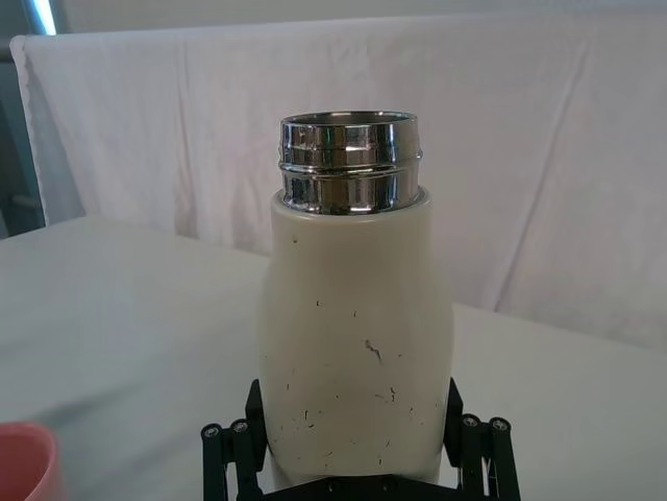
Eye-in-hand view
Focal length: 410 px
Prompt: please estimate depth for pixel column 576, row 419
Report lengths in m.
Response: 0.321 metres

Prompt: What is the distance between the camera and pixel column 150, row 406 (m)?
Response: 0.328 metres

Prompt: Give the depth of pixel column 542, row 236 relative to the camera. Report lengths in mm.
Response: 462 millimetres

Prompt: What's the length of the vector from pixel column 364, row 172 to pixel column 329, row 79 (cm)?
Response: 46.3 centimetres

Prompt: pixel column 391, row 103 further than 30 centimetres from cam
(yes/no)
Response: Yes

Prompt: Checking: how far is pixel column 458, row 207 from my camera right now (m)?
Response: 0.494 metres

